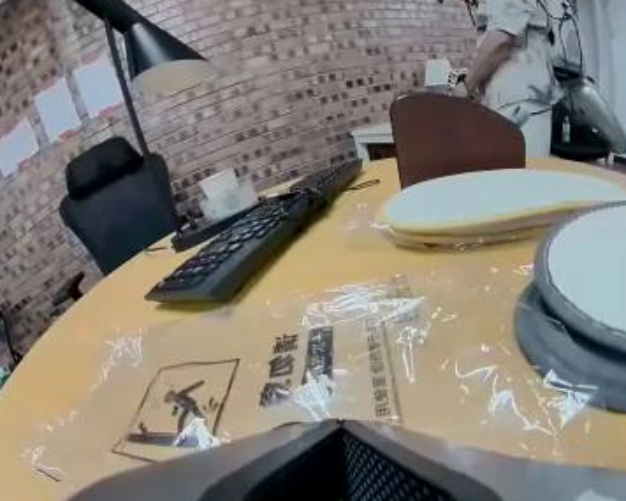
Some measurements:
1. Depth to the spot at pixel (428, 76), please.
around 1590mm
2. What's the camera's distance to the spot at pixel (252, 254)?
around 255mm
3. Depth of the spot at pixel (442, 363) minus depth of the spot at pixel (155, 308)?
around -162mm
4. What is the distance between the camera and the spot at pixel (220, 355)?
around 176mm
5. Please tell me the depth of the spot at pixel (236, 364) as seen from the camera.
around 164mm
